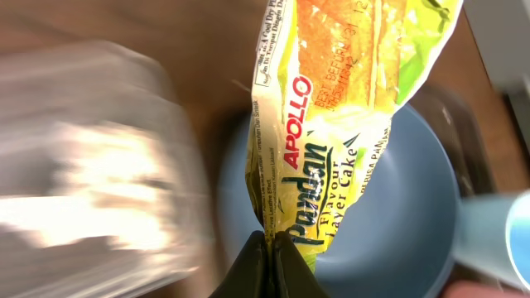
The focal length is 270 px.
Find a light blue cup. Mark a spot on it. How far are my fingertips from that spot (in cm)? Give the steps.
Where the fingertips would meet: at (264, 244), depth ≈ 9.5 cm
Light blue cup: at (492, 244), depth ≈ 20.4 cm
Ahead = object depth − fingertip depth = 20.4 − 9.5 = 10.9 cm
Right of the fingertips ≈ 17.4 cm
Down from the fingertips ≈ 3.9 cm
Distance = √(ahead² + right² + down²) = √(10.9² + 17.4² + 3.9²) = 20.9 cm
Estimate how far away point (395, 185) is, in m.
0.267
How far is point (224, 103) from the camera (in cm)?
26.2
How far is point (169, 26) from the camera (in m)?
0.266
